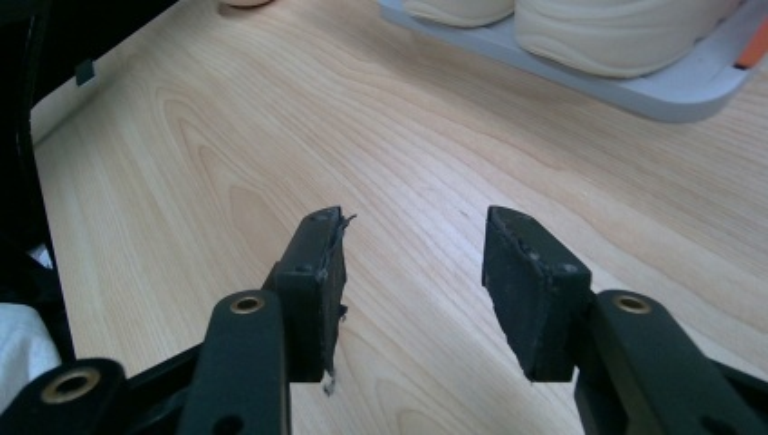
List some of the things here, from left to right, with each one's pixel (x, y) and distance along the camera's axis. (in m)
- beige round object: [613, 38], 0.171 m
- light gray tray: [694, 87], 0.177 m

